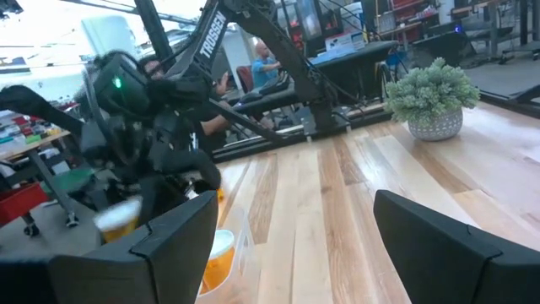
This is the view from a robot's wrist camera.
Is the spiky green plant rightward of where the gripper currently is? Yep
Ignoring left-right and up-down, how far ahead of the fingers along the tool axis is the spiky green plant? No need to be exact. 0.37m
